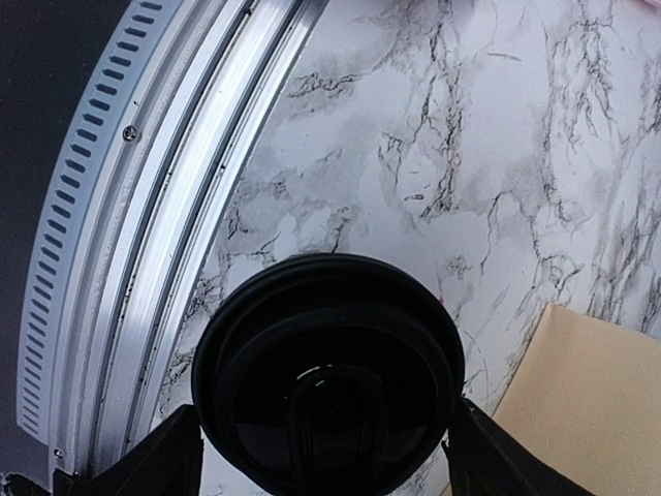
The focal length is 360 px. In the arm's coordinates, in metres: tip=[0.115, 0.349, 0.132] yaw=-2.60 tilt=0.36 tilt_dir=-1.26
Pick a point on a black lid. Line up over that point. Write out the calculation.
Black lid: pixel (328, 364)
Going straight down, the gripper lands at: (326, 426)
Gap right in the image ≈ 0.001 m
Gap up in the image ≈ 0.021 m
Image right, in the arm's axes = (cos(yaw), sin(yaw)) = (cos(-2.60), sin(-2.60)) = (-0.857, -0.516)
Image up, in the arm's axes = (-sin(yaw), cos(yaw)) = (0.516, -0.857)
Move = gap right × image right + gap up × image up = 0.001 × (-0.857, -0.516) + 0.021 × (0.516, -0.857) = (0.010, -0.019) m
New position = tip + move = (0.115, 0.349) + (0.010, -0.019) = (0.125, 0.330) m
Length of the move = √(0.010² + (-0.019)²) = 0.021 m
Lined up already (within 0.02 m)? 0.021 ≥ 0.02, so no
